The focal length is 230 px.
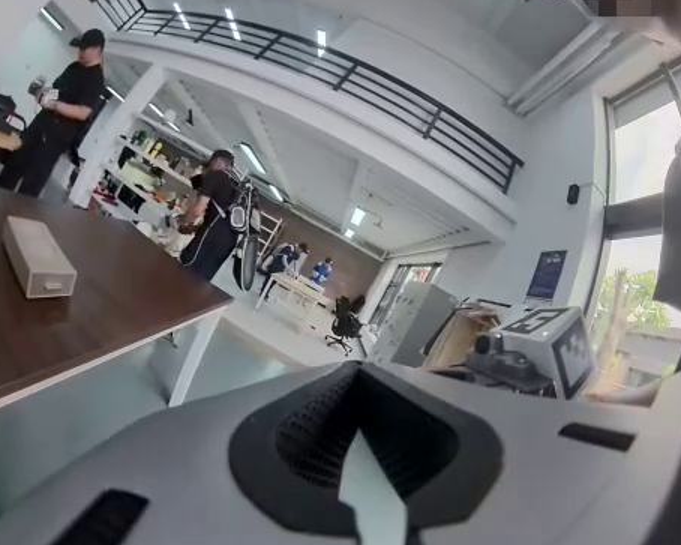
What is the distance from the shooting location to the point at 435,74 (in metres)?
2.37

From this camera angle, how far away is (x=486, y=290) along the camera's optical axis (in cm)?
225.7

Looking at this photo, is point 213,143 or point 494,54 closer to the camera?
point 494,54

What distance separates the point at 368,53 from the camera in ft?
7.58

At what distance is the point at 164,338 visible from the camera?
1.54m

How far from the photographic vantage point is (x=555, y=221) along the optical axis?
1.59 meters

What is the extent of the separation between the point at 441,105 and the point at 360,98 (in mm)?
1074

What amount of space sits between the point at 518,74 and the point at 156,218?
6.48m

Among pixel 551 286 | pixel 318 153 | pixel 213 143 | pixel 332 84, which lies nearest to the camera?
pixel 551 286

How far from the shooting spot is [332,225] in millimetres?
5453

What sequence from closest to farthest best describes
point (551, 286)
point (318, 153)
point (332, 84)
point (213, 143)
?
point (551, 286)
point (332, 84)
point (318, 153)
point (213, 143)

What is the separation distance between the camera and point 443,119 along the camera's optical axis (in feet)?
7.63

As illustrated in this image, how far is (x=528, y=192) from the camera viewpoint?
83.15 inches

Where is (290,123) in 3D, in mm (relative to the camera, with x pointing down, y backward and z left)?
(-1703, -2275, 603)

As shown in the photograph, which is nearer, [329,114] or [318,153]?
[329,114]

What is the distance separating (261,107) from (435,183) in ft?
7.16

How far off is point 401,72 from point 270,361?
4139 millimetres

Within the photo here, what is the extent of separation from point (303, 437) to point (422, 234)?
15.040ft

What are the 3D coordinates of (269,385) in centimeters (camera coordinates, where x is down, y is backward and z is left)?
(4.5, -8.5, 2.8)

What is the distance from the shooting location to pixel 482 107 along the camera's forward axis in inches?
94.78

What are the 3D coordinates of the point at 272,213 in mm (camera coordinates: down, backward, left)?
(-1419, -5357, 1692)

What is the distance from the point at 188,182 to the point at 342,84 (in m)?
2.19

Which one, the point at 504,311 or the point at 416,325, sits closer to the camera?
the point at 504,311
